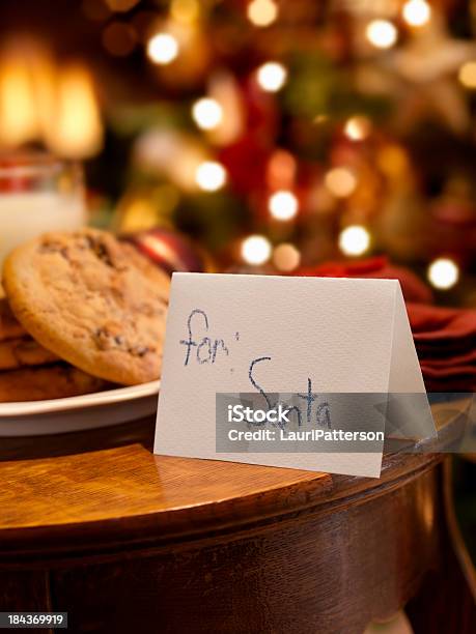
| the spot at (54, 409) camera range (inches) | 27.7 |
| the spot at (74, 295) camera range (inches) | 29.7 |
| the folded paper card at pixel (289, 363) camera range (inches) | 26.5 |
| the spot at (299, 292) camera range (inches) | 26.6 |
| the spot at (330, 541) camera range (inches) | 26.6 |
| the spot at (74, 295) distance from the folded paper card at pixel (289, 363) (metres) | 0.147 |
